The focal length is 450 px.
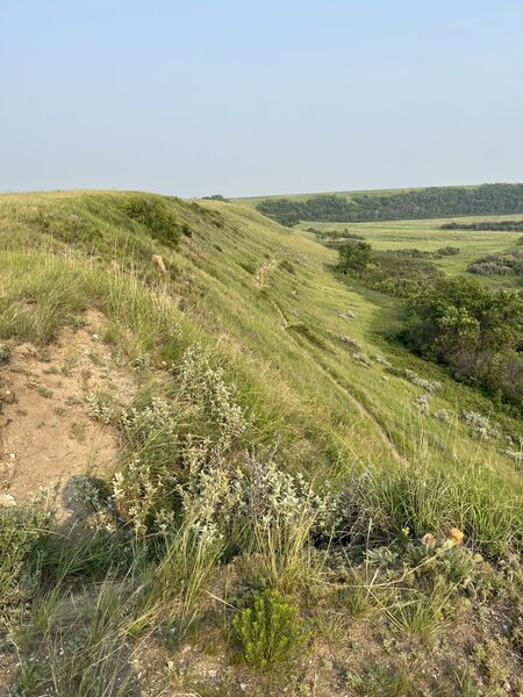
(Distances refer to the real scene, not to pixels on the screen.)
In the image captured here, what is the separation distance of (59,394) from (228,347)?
3.83 metres

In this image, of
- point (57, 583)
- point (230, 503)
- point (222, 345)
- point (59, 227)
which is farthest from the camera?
point (59, 227)

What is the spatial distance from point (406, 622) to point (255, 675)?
3.48 ft

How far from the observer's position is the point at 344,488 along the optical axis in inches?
181

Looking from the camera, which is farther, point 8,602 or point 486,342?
point 486,342

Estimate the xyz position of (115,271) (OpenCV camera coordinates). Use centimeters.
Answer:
(-326, -173, 1000)

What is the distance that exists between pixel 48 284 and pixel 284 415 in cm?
426

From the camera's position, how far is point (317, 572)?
128 inches

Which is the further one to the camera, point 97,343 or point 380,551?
point 97,343

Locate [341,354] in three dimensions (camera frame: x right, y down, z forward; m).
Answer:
(4.92, 0.40, 27.69)

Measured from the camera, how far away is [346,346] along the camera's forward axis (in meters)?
31.4

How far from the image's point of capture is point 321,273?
63.3m

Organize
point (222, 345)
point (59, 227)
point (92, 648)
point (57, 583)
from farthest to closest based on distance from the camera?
point (59, 227), point (222, 345), point (57, 583), point (92, 648)

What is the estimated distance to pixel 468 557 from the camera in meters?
3.29

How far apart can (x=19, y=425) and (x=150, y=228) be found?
21.4 metres

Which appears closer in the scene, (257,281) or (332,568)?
(332,568)

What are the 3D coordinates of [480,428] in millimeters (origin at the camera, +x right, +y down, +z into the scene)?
(10934, 3973, 22344)

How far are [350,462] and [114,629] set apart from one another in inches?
186

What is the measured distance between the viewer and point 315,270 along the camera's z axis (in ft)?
208

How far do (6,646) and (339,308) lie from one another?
4353 cm

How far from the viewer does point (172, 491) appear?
4.30m

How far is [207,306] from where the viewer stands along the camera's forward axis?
689 inches

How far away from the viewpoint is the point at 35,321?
615 cm
